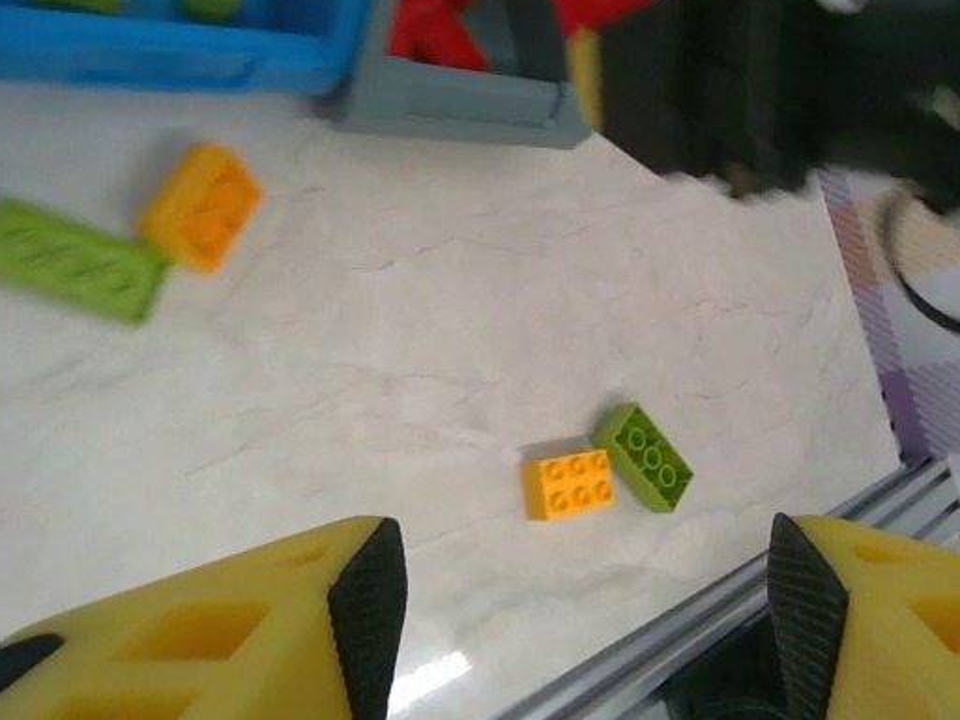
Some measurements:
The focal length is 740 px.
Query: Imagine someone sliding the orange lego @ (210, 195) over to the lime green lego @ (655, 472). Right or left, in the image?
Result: Right.
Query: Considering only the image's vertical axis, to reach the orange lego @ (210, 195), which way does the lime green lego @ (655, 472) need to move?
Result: Up.
